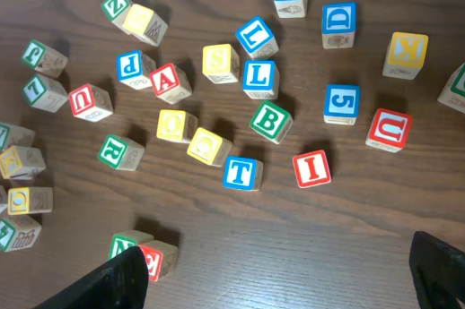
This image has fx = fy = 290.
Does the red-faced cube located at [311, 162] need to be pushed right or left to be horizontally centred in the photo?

left

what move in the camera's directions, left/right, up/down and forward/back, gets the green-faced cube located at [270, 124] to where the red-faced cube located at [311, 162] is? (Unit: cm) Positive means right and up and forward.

(3.6, -3.6, -1.2)

